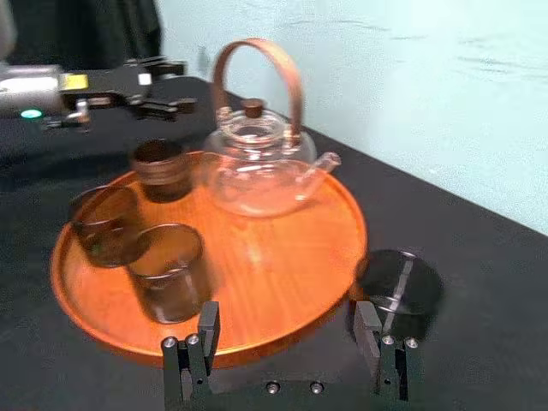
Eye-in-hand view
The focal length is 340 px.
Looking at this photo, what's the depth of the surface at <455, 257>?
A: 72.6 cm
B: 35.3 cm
B
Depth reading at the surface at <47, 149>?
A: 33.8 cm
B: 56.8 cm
B
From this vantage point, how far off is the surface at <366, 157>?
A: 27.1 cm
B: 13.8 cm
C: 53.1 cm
C
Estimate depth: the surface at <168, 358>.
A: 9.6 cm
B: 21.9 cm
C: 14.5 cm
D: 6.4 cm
C
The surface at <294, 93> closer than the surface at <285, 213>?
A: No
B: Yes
B
